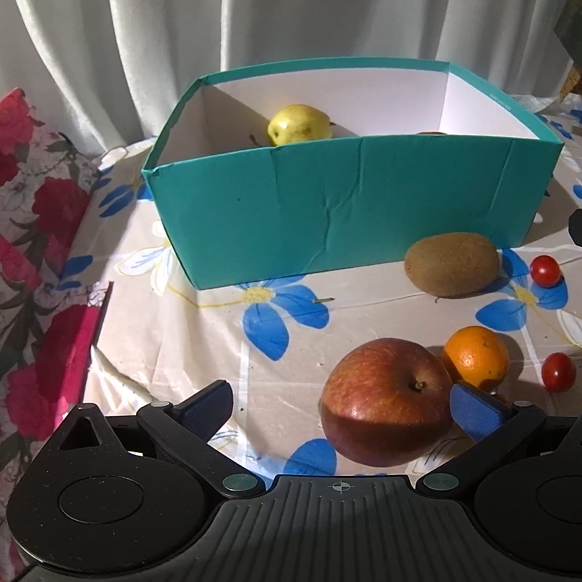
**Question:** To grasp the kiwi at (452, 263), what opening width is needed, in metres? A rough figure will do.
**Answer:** About 0.05 m

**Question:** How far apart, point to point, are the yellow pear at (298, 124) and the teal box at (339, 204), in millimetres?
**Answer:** About 160 mm

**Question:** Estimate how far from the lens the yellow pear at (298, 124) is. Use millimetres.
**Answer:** About 307 mm

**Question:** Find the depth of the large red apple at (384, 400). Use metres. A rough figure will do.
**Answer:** About 0.14 m

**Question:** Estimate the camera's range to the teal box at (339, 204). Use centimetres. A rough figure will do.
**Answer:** About 21 cm

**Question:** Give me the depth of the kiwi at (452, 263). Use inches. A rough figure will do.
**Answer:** About 9 in

